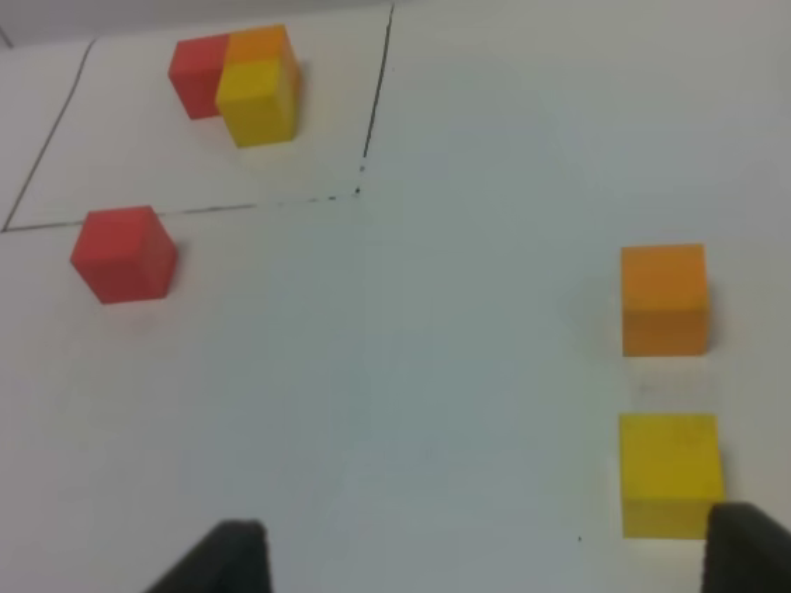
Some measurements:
Right now, the yellow cube near 672,474 is 249 mm from the gripper tips.
In the left-right direction, the orange cube near 666,295 is displaced from the claw by 109 mm to the right.
Along the camera's viewing axis, the orange cube near 666,295 is 408 mm out.
